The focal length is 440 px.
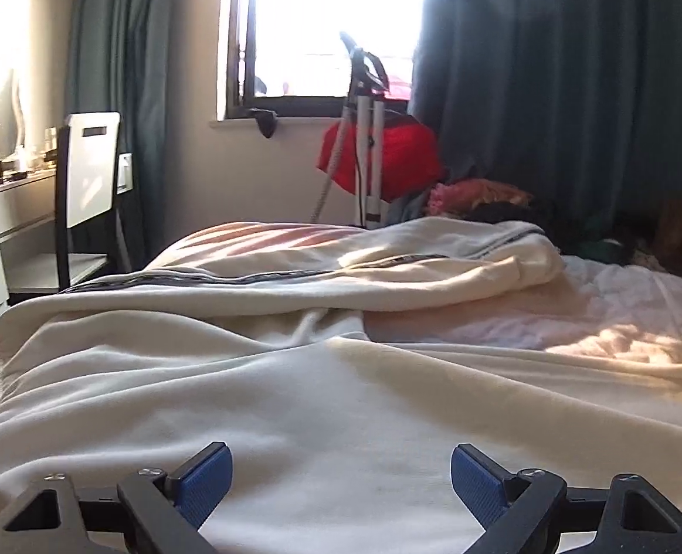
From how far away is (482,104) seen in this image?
1511mm

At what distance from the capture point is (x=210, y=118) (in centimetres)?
172.4

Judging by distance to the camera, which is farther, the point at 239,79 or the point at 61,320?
the point at 239,79

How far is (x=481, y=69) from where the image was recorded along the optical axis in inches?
57.77

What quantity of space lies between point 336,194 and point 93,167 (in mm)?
916

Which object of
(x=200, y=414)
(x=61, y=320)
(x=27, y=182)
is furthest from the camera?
(x=27, y=182)

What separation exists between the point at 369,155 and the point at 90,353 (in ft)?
3.85

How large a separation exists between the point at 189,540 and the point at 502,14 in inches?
71.45

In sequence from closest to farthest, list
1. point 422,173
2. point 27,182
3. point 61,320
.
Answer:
1. point 61,320
2. point 27,182
3. point 422,173

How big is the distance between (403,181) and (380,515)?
1292mm

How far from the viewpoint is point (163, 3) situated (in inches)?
58.86

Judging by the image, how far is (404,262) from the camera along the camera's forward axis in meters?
0.59

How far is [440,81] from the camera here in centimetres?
150.6

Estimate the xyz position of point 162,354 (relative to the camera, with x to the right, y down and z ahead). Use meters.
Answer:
(-0.160, 0.066, 0.362)

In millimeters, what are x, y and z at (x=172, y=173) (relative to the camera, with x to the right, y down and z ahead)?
(-738, -479, 1802)

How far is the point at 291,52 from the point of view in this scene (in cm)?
173.3

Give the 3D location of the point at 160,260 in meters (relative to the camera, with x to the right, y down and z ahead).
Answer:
(-0.282, -0.032, 0.644)

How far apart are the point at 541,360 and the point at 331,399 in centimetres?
23.2

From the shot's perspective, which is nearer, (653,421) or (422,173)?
(653,421)

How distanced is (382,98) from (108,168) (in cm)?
93.5

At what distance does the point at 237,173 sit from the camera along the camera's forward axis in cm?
178.0

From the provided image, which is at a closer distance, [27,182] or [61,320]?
[61,320]

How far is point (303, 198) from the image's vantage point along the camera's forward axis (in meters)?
1.77
